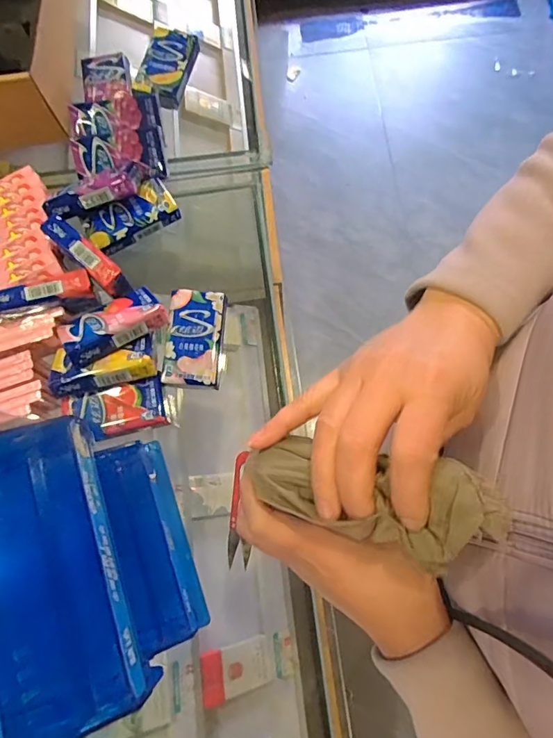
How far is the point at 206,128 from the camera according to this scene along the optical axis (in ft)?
2.69

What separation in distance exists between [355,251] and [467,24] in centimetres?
86.3

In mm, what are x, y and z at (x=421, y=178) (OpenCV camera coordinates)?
(463, -610, 1486)

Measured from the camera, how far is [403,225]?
145.0 centimetres

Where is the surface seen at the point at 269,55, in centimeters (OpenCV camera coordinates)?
(-2.4, -103.4, 153.2)

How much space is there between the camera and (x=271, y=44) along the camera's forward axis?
1527mm

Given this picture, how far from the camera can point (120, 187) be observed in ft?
1.45

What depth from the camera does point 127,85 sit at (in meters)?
0.51

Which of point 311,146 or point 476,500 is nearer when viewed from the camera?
point 476,500

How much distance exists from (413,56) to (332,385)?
1716mm

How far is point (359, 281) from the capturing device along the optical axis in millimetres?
1383

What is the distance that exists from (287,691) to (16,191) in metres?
0.68

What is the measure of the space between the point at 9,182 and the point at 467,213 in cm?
129.8

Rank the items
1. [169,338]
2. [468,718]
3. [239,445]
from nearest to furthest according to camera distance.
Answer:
[468,718] < [169,338] < [239,445]

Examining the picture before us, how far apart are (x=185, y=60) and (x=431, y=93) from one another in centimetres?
131.6

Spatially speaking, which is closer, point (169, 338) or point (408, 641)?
point (408, 641)

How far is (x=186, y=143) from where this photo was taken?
2.709ft

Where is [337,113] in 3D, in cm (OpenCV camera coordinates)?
(20.6, -86.4, 157.2)

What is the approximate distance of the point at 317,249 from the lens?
4.671 ft

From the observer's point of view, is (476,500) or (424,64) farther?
(424,64)

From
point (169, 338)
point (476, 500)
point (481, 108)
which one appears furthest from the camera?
point (481, 108)

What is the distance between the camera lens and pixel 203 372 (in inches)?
16.69
